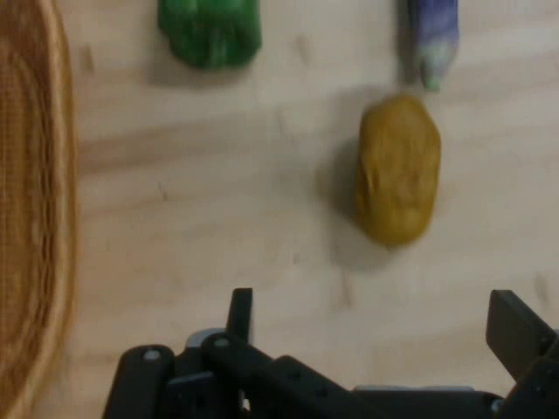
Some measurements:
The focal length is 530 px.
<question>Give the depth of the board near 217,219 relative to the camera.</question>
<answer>approximately 35.6 cm</answer>
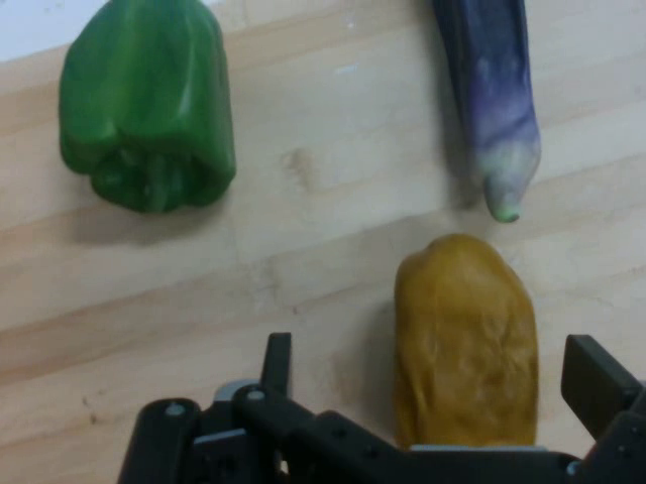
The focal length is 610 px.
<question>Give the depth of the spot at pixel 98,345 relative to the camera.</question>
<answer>approximately 26.7 cm</answer>
